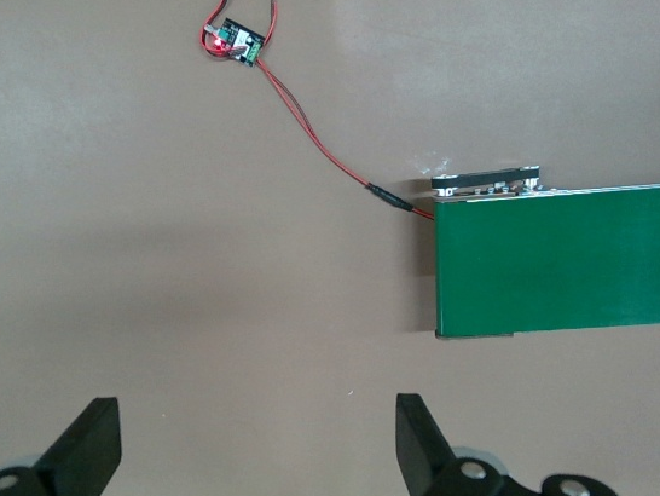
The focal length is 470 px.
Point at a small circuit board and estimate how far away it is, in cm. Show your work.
Position in the image: (236, 36)
Edge pixels: (217, 31), (258, 53)
Size in the image = √((258 − 217)² + (53 − 31)²) = 47 px
Actual size ≈ 5.0 cm
Distance = focal length × actual size / size in the image = 470 × 5.0 / 47 = 50.0 cm
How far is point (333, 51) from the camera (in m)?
0.523
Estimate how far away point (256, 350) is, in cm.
59.7
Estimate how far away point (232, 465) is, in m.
0.631
